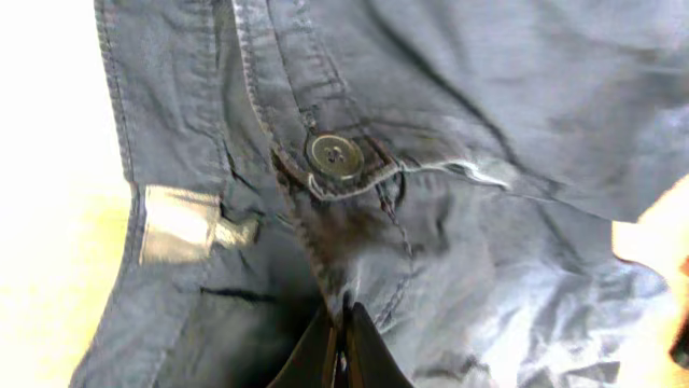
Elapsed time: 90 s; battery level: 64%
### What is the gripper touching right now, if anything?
It seems to be pinching or touching the dark grey fabric.

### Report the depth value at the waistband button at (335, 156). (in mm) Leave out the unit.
185

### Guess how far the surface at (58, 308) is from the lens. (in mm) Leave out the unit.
160

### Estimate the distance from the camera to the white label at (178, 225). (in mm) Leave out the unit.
164

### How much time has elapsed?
90 seconds.

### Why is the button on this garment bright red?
It isn't red; it's a dull olive-brown.

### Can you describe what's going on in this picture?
A rumpled dark grey garment with visible stitching and a button lies on a bright, pale surface. The dark tips of a gripper reach in from the bottom edge, right up against the fabric. A pale tag or patch shows on the left side of the cloth.

